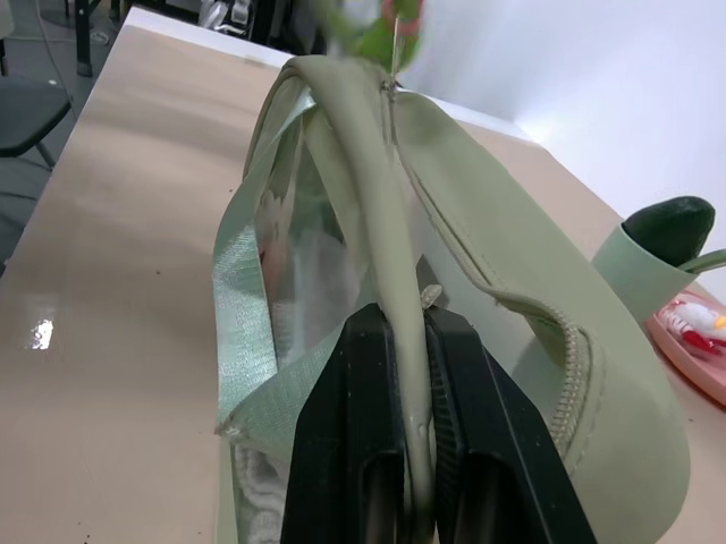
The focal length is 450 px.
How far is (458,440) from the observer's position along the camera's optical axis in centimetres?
5.9

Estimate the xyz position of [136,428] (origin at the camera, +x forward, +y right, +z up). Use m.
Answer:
(0.203, -0.101, -0.072)

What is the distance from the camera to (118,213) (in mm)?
314

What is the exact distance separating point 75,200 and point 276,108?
207mm

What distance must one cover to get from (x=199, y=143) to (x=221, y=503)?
338 mm

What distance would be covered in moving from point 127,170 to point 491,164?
0.317m

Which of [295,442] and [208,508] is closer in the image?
[295,442]

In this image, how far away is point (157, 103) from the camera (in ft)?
1.522

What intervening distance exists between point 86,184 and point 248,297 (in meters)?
0.225

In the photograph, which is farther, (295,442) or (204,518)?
(204,518)

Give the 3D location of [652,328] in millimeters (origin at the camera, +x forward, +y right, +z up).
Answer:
(444, 295, -57)

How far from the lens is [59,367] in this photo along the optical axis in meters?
0.214

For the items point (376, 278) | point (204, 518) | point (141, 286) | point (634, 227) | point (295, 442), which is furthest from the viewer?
point (634, 227)

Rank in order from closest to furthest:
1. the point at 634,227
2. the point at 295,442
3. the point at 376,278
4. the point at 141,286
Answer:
the point at 295,442
the point at 376,278
the point at 141,286
the point at 634,227

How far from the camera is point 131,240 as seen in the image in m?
0.298

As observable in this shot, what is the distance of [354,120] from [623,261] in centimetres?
32.1

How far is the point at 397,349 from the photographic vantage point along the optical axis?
0.250ft

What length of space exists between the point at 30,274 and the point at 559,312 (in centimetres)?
27.8

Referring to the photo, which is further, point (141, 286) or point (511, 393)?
point (141, 286)

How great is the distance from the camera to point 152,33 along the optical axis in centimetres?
62.6

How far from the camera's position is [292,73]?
169 mm

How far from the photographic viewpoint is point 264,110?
192 millimetres

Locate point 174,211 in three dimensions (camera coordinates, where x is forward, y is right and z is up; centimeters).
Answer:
(33.7, -13.8, 4.5)
